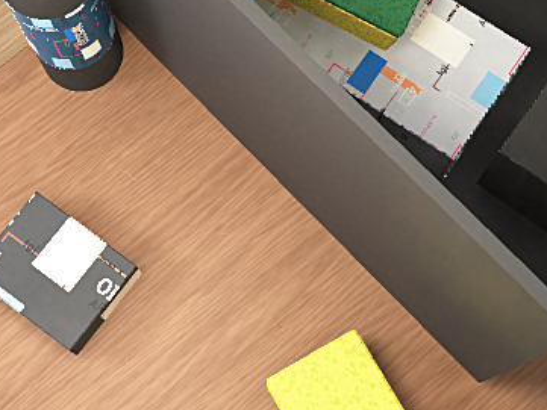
Operator: Depth ordering question: the box seen at (56, 273) in front of the surface at (391, 162) relative to the camera?
Robot: no
Operator: closer to camera: the surface at (535, 62) or the surface at (443, 197)?
Robot: the surface at (443, 197)
Operator: What's the depth of the surface at (525, 201) in this frame? Answer in centimetres.
Robot: 66.0 centimeters
Operator: Tell me the distance from the camera to the surface at (418, 307). Answer in centimetres.
Robot: 63.5 centimeters
Operator: How far is the surface at (381, 52) from where the picture was taken? Answer in centimetres.
Robot: 65.0 centimeters
Operator: If I'm looking through this camera, how far away is the surface at (517, 203)? Answer in centimetres.
Robot: 67.1 centimeters
